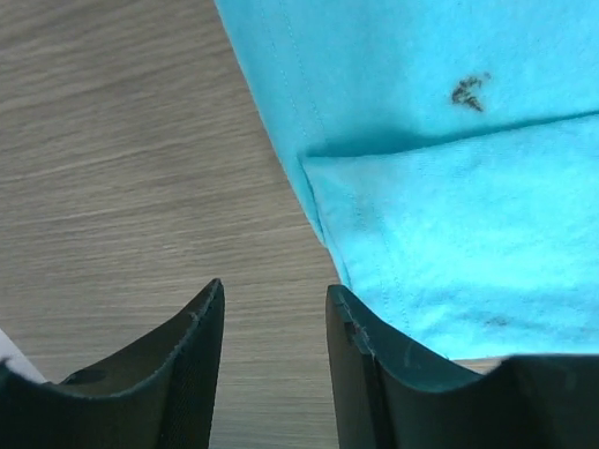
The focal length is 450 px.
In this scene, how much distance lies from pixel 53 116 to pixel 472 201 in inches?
6.57

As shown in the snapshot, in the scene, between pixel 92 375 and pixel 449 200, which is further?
pixel 449 200

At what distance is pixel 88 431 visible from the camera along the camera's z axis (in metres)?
0.05

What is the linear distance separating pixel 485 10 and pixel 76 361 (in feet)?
0.96

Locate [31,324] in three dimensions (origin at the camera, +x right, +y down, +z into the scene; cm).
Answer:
(-16.4, 6.2, 27.1)

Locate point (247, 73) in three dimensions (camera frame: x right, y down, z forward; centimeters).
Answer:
(-1.6, -4.8, 14.4)

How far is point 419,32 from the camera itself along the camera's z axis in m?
0.14

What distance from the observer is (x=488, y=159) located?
158 mm

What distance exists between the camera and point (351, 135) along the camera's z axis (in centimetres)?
15.7

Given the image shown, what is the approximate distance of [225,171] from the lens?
0.18 metres

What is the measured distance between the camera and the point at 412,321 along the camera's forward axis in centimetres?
20.1

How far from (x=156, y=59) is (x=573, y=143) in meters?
0.14

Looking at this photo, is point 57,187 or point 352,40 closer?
point 352,40

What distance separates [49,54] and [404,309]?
6.89 inches

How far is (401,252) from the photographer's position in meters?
0.18

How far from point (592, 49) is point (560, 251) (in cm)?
7.5

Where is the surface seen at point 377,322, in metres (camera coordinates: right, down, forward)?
(0.018, 0.023, 0.105)

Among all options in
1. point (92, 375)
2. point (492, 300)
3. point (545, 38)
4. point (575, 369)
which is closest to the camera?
point (575, 369)

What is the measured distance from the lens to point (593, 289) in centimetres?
18.1

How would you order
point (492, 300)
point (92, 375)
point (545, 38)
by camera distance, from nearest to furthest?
point (92, 375), point (545, 38), point (492, 300)

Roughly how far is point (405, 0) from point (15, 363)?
0.32 meters

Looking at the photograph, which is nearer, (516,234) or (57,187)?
(516,234)

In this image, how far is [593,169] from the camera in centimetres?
15.3
